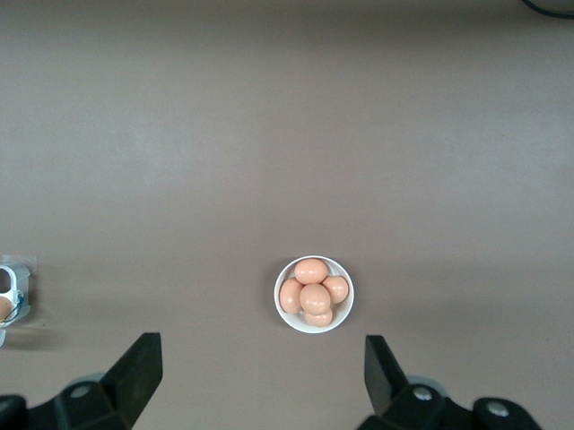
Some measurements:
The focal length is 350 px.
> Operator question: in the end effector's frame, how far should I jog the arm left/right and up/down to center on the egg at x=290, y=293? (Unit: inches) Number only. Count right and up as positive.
0.6, -3.8
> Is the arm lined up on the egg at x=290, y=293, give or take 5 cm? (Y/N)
N
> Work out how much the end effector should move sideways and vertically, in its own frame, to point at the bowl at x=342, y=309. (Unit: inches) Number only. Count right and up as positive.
3.8, -4.9
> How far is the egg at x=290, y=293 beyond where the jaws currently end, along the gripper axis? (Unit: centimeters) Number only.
34.5
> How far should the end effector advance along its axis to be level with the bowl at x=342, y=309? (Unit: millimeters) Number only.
355
